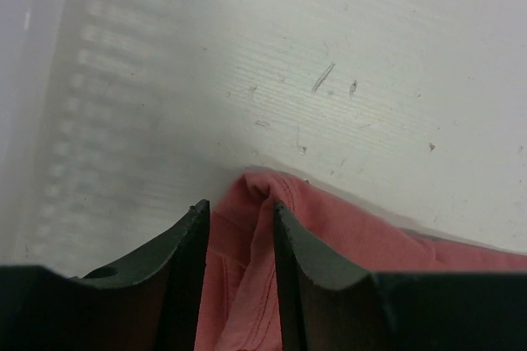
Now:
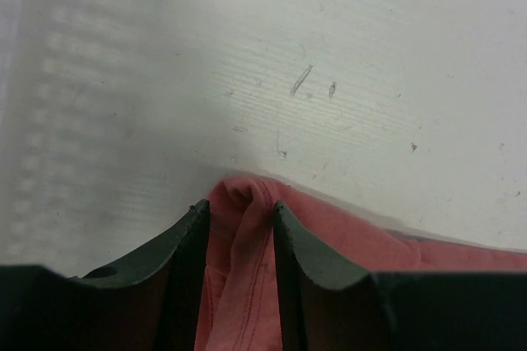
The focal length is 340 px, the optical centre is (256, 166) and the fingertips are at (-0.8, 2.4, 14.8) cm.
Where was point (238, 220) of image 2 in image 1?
[257, 215]
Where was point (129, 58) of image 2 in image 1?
[158, 52]
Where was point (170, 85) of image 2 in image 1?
[196, 79]
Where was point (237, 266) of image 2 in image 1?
[257, 257]
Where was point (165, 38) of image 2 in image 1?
[194, 33]
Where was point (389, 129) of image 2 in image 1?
[407, 128]
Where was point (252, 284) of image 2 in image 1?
[270, 277]
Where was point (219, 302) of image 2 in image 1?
[237, 292]
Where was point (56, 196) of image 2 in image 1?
[85, 182]
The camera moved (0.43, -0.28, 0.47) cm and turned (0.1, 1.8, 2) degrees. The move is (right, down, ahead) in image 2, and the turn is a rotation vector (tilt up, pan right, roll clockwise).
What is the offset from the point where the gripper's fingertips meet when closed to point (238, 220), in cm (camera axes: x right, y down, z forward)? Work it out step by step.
In image 1: (257, 215)
Lens distortion: small
Without the rotation = (257, 215) rotated by (-0.1, -1.8, -2) degrees = (248, 216)
Disparity in x = 248 - 238 = 10 px
Pixels from centre = 248 - 256 = -8 px
Depth = (focal length * move right - pixels from centre * move ahead) / disparity = (340 * 0.43 - (-8) * 0.47) / 10 = (146.2 - (-3.76)) / 10 = 149.96 / 10 = 15.0 cm
Right of the camera = (x - centre x) * depth / focal length = (238 - 256) * 15.0 / 340 = -0.8 cm
Down from the camera = (y - centre y) * depth / focal length = (220 - 166) * 15.0 / 340 = 2.4 cm
From the fingertips = (right, down, depth) - fingertips = (-0.8, 2.4, 15.0) - (-0.8, 2.4, 14.8) = (0.0, 0.0, 0.2) cm
Is that point where the fingertips would close? yes
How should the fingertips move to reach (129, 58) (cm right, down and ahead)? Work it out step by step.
In image 1: (158, 52)
Lens distortion: small, but the point shifts too little to triangulate reliably
Depth ~ 14.0 cm
Right of the camera = (x - centre x) * depth / focal length = (129 - 256) * 14.0 / 340 = -5.2 cm
Down from the camera = (y - centre y) * depth / focal length = (58 - 166) * 14.0 / 340 = -4.4 cm
From the fingertips = (right, down, depth) - fingertips = (-5.2, -4.4, 14.0) - (-0.8, 2.4, 14.8) = (-4.4, -6.8, -0.8) cm
Is that point where the fingertips would close? no
